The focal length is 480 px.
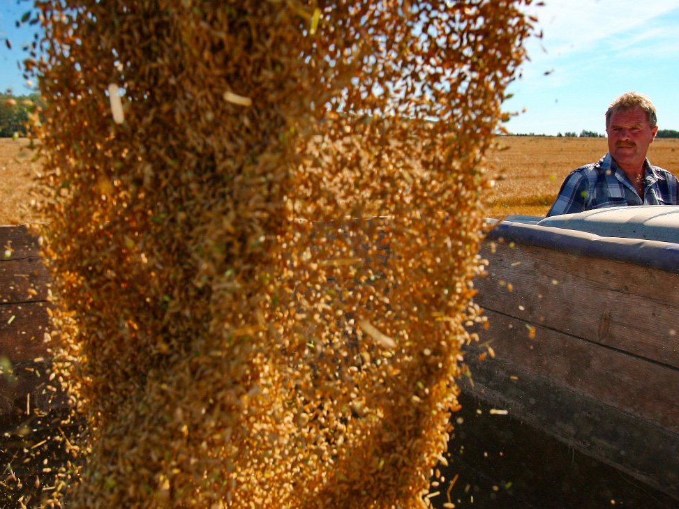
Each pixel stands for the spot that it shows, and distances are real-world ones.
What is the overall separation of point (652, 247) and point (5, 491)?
3620 mm

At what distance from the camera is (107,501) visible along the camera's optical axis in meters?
1.47

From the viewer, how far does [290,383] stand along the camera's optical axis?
1588mm

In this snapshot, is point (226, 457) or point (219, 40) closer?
point (219, 40)

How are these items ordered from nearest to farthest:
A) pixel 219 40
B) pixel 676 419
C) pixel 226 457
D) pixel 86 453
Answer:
pixel 219 40 → pixel 226 457 → pixel 86 453 → pixel 676 419

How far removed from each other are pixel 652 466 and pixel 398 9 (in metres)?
2.64

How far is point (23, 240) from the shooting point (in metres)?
2.76

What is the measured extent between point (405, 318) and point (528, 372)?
1862mm

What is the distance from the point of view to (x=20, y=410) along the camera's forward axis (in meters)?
3.01

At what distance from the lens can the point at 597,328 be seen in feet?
8.88

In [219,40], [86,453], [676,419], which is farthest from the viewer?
[676,419]

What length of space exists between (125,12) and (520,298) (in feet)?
8.57

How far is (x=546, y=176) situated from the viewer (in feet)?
69.2

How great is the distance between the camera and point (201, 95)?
127 cm

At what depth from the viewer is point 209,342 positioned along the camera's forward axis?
1381 mm

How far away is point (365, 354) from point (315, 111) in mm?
849

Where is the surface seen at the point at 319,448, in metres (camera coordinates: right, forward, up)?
(-0.07, 1.71, -0.69)

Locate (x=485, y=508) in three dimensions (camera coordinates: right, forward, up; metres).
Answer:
(0.76, 2.56, -1.34)

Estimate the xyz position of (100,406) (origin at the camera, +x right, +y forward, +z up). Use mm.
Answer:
(-831, 1639, -528)

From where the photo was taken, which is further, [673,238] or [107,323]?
[673,238]

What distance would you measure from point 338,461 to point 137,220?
3.89 ft

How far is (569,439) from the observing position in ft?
9.72

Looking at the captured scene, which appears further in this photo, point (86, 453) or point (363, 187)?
point (86, 453)
